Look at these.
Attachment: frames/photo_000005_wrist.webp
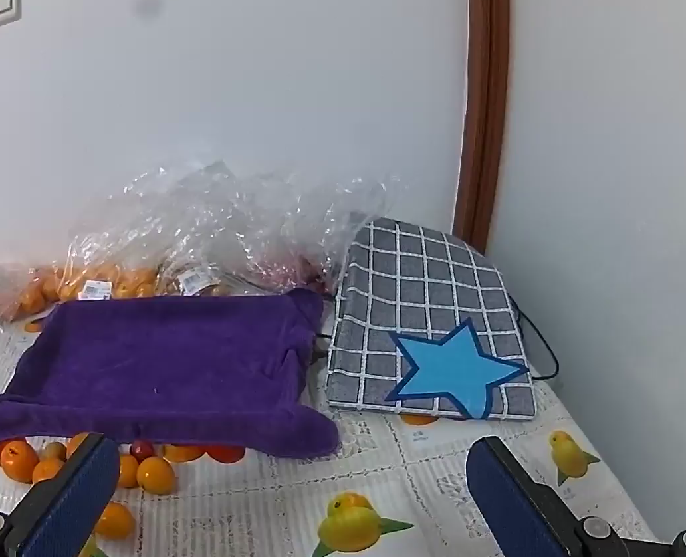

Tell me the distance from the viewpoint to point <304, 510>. 305 millimetres.
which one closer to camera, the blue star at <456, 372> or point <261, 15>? The blue star at <456, 372>.
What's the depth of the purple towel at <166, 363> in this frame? 442 millimetres.
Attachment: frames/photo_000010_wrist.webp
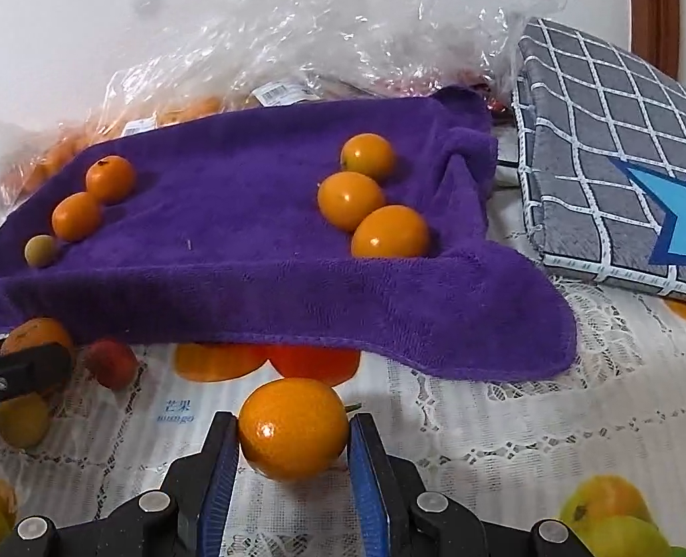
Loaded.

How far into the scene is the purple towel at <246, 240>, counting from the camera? 225 millimetres.
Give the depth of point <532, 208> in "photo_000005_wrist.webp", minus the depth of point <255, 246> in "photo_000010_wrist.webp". 392 millimetres.
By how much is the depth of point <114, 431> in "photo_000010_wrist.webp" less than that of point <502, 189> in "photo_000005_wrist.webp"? 539 millimetres.
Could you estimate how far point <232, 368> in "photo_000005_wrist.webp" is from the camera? 447 millimetres.
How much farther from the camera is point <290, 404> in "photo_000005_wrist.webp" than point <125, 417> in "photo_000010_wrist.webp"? 215 millimetres.
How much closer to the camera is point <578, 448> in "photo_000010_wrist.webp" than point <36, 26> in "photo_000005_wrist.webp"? 295 millimetres.
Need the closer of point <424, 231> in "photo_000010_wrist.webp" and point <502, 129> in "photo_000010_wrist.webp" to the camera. Point <424, 231> in "photo_000010_wrist.webp".
